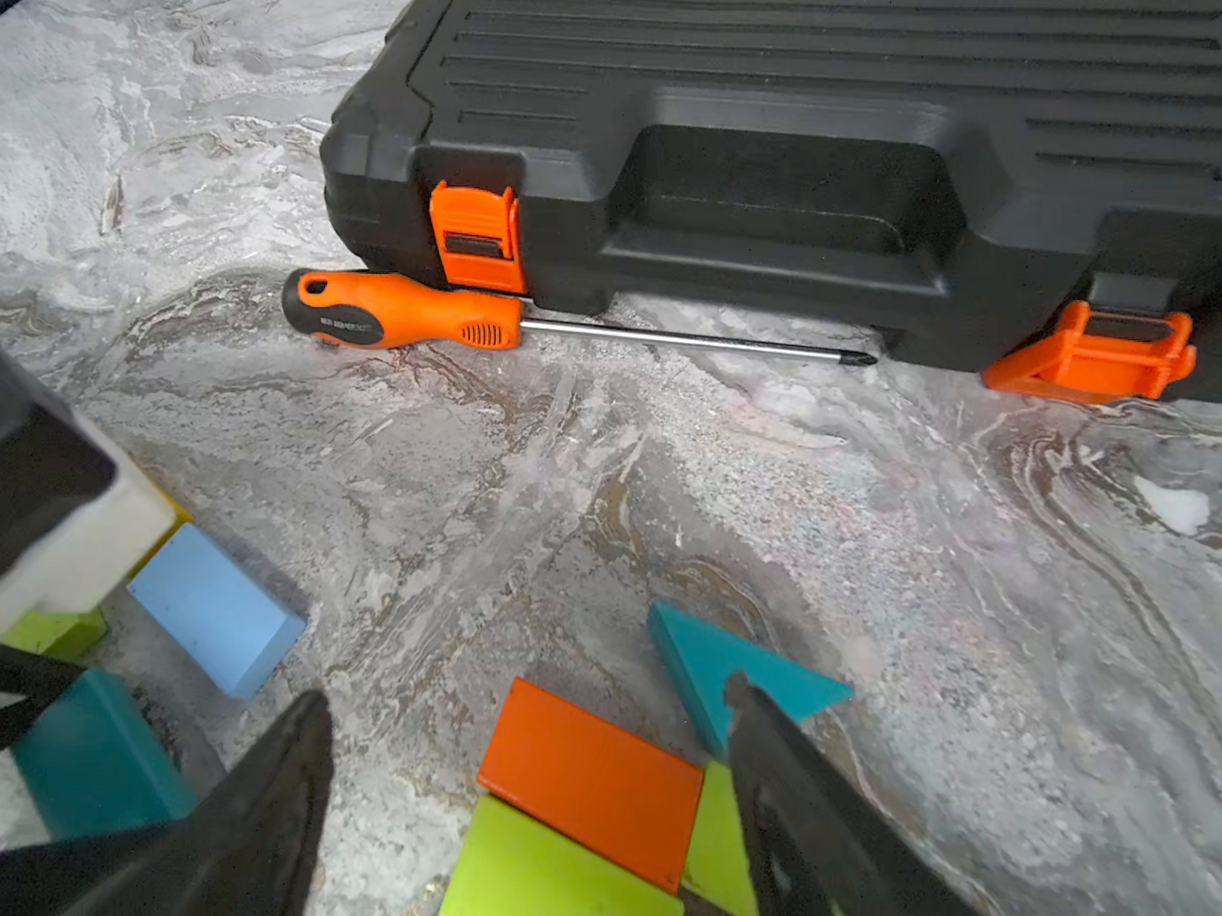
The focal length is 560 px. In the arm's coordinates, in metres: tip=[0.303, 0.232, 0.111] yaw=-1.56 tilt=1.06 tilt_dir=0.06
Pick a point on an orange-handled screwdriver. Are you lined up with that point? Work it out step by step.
Orange-handled screwdriver: pixel (354, 309)
Going straight down, the gripper lands at: (560, 759)
Offset right in the image ≈ -0.085 m
Offset up in the image ≈ 0.154 m
Image right, in the arm's axes = (cos(yaw), sin(yaw)) = (cos(-1.56), sin(-1.56)) = (0.011, -1.000)
Image up, in the arm's axes = (-sin(yaw), cos(yaw)) = (1.000, 0.011)
Move = offset right × image right + offset up × image up = -0.085 × (0.011, -1.000) + 0.154 × (1.000, 0.011) = (0.153, 0.087) m
Goal = tip + move = (0.303, 0.232) + (0.153, 0.087) = (0.456, 0.319) m
Distance to move = √(0.153² + 0.087²) = 0.176 m
Lined up (within 0.02 m)? 0.176 ≥ 0.02, so no
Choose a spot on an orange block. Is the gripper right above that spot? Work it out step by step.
Orange block: pixel (611, 792)
Going straight down, the gripper lands at: (560, 759)
Offset right in the image ≈ 0.015 m
Offset up in the image ≈ -0.007 m
Image right, in the arm's axes = (cos(yaw), sin(yaw)) = (cos(-1.56), sin(-1.56)) = (0.011, -1.000)
Image up, in the arm's axes = (-sin(yaw), cos(yaw)) = (1.000, 0.011)
Move = offset right × image right + offset up × image up = 0.015 × (0.011, -1.000) + (-0.007) × (1.000, 0.011) = (-0.007, -0.015) m
Goal = tip + move = (0.303, 0.232) + (-0.007, -0.015) = (0.296, 0.217) m
Distance to move = √((-0.007)² + (-0.015)²) = 0.017 m
Lined up (within 0.02 m)? 0.017 < 0.02, so yes
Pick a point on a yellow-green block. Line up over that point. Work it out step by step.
Yellow-green block: pixel (527, 871)
Going straight down, the gripper lands at: (560, 759)
Offset right in the image ≈ -0.009 m
Offset up in the image ≈ -0.024 m
Image right, in the arm's axes = (cos(yaw), sin(yaw)) = (cos(-1.56), sin(-1.56)) = (0.011, -1.000)
Image up, in the arm's axes = (-sin(yaw), cos(yaw)) = (1.000, 0.011)
Move = offset right × image right + offset up × image up = -0.009 × (0.011, -1.000) + (-0.024) × (1.000, 0.011) = (-0.024, 0.009) m
Goal = tip + move = (0.303, 0.232) + (-0.024, 0.009) = (0.279, 0.241) m
Distance to move = √((-0.024)² + 0.009²) = 0.026 m
Lined up to begin with (within 0.02 m)? 0.026 ≥ 0.02, so no
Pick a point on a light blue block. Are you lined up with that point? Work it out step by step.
Light blue block: pixel (225, 620)
Going straight down, the gripper lands at: (560, 759)
Offset right in the image ≈ -0.117 m
Offset up in the image ≈ 0.038 m
Image right, in the arm's axes = (cos(yaw), sin(yaw)) = (cos(-1.56), sin(-1.56)) = (0.011, -1.000)
Image up, in the arm's axes = (-sin(yaw), cos(yaw)) = (1.000, 0.011)
Move = offset right × image right + offset up × image up = -0.117 × (0.011, -1.000) + 0.038 × (1.000, 0.011) = (0.037, 0.117) m
Goal = tip + move = (0.303, 0.232) + (0.037, 0.117) = (0.340, 0.349) m
Distance to move = √(0.037² + 0.117²) = 0.123 m
Lined up (within 0.02 m)? 0.123 ≥ 0.02, so no
